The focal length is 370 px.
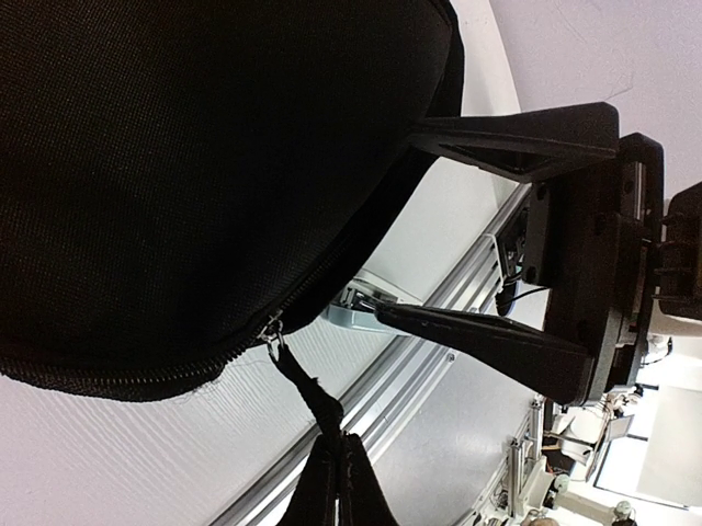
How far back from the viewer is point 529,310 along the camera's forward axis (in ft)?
2.15

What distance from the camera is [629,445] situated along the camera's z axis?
2.98 metres

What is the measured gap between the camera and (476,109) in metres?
0.48

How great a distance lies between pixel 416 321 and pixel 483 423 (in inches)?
21.76

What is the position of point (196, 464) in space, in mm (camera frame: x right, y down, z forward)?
(-110, 157, 238)

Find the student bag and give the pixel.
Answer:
[199, 164]

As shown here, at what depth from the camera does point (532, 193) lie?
16.9 centimetres

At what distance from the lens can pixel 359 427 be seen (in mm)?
343

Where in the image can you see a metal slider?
(271, 330)

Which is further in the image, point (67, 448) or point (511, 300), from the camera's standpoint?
point (511, 300)

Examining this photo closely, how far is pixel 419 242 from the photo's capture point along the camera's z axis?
40.1 cm

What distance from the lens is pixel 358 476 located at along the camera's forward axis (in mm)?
70

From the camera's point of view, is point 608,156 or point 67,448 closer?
point 608,156

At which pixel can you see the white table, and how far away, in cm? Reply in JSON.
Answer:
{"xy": [133, 449], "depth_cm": 20.5}

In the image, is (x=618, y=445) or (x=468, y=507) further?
(x=618, y=445)

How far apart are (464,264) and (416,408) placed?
0.19 m

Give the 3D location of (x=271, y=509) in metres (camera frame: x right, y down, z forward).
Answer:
(-0.063, 0.225, 0.276)

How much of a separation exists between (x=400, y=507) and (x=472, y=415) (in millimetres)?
187

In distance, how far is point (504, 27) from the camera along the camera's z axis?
54.6cm

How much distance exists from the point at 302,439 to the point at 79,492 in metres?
0.20
